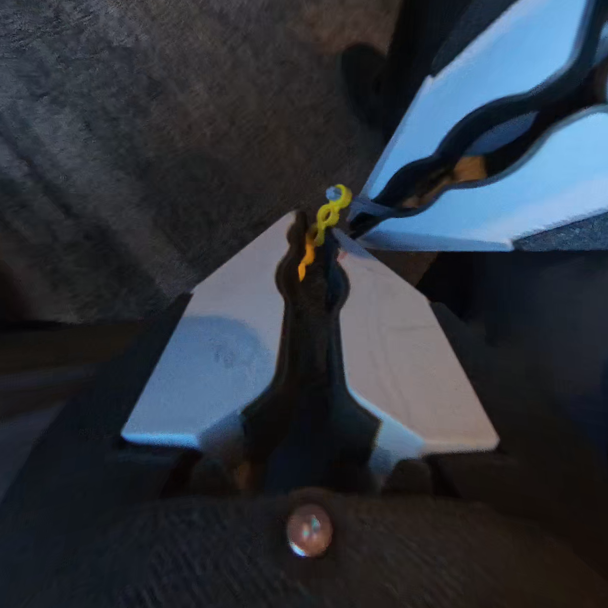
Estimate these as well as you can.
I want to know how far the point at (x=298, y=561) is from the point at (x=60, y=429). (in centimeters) 4.6 cm
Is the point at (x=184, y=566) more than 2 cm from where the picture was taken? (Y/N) Y
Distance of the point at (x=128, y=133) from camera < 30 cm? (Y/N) N
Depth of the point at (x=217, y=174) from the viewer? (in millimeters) 657 mm
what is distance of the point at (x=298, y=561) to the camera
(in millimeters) 51 mm
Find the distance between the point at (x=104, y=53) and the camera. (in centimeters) 61.4 cm
